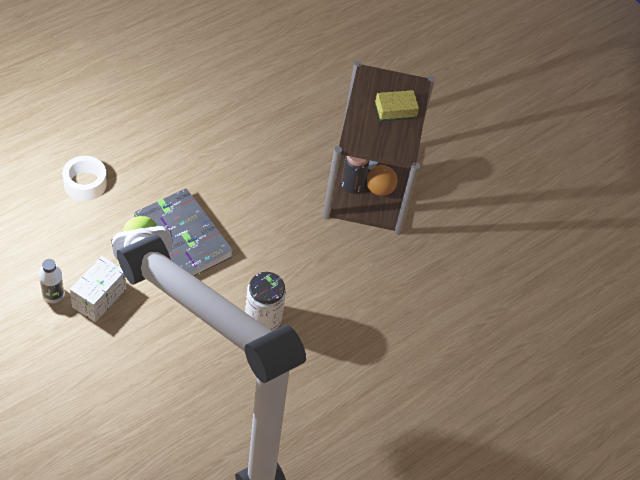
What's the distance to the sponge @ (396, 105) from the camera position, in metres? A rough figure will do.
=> Maybe 2.9 m.
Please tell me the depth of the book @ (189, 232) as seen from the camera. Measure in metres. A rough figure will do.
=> Its depth is about 2.9 m.
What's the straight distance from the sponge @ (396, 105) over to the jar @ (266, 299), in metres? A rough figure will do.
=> Around 0.6 m, point to point.
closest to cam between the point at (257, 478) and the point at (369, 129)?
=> The point at (257, 478) is nearer the lens.
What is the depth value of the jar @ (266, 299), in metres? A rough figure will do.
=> That's 2.7 m.
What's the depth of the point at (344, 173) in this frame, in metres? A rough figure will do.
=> It's 3.0 m away.
